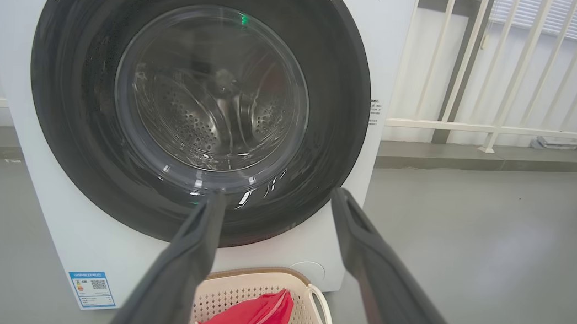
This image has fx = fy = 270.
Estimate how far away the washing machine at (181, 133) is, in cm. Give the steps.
Actual span ≈ 60.2 cm
Opposite edges: (17, 133), (380, 133)
Span in pixels = 380 - 17 = 363 px
Depth = focal length · actual span / span in pixels = 270 · 60.2 / 363 = 44.8 cm
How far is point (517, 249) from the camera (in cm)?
96.6
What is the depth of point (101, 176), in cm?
42.1
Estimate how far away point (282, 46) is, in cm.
40.9
